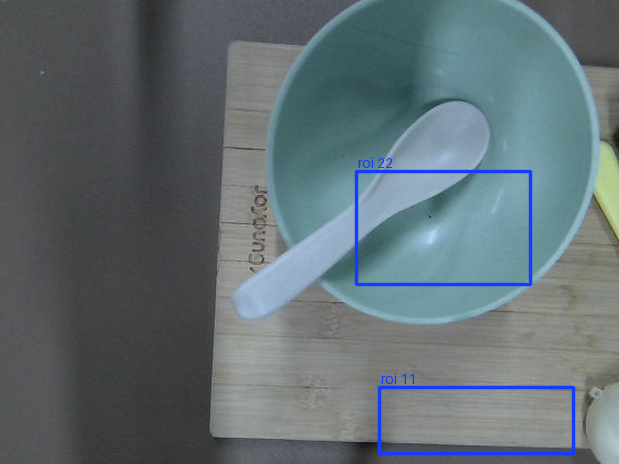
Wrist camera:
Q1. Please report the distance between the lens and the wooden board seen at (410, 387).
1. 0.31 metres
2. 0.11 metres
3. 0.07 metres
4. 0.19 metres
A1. 1. 0.31 metres

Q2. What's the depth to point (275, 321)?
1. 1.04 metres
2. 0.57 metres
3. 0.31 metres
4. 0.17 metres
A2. 3. 0.31 metres

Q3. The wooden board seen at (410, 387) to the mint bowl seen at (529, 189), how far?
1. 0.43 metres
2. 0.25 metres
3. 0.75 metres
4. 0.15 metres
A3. 4. 0.15 metres

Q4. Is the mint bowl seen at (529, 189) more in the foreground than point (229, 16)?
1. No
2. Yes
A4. 2. Yes

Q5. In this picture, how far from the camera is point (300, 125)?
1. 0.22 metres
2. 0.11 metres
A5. 1. 0.22 metres

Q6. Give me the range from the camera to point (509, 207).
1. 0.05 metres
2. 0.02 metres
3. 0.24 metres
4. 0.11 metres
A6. 3. 0.24 metres

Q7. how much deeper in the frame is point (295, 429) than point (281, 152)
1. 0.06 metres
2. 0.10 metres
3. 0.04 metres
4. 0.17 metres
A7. 2. 0.10 metres

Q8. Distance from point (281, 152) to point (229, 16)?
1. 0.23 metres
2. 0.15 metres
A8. 2. 0.15 metres

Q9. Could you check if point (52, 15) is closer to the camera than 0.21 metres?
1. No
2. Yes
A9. 1. No

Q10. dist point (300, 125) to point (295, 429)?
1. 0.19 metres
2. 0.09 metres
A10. 1. 0.19 metres

